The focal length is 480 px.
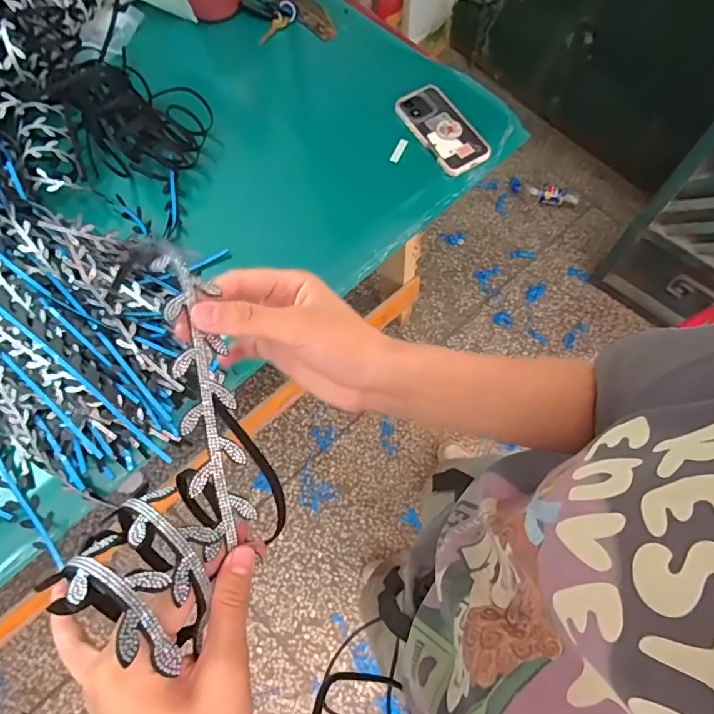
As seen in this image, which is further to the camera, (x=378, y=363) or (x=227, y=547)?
(x=378, y=363)

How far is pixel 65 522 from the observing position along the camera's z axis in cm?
61.9

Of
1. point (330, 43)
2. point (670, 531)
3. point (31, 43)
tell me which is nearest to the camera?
point (670, 531)

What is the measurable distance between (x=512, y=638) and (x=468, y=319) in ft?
4.188

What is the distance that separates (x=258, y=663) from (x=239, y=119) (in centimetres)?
122.0

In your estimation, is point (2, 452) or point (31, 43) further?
point (31, 43)

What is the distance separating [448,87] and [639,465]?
0.724 m

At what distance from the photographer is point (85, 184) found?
74.1cm

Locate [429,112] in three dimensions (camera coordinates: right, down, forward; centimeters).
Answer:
(11.5, -37.7, 78.3)

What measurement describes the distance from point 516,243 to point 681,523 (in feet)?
4.800

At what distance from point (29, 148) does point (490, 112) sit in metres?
0.671

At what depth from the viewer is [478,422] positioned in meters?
0.330

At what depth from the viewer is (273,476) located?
0.268 metres

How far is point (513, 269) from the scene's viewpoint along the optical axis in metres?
1.520

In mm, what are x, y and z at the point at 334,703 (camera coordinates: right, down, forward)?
(-53, 843, 1107)

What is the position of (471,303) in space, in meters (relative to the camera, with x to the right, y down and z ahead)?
(0.356, -0.157, 1.492)

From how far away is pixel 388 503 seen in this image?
1.285 m

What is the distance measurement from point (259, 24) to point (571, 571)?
3.191 ft

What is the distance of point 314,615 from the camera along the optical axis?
1183 millimetres

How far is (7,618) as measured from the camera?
106.0 centimetres

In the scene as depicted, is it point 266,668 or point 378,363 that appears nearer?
point 378,363

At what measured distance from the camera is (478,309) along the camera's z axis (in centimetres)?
148.7

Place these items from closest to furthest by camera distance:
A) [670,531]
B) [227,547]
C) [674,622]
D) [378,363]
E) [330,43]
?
[674,622] < [670,531] < [227,547] < [378,363] < [330,43]
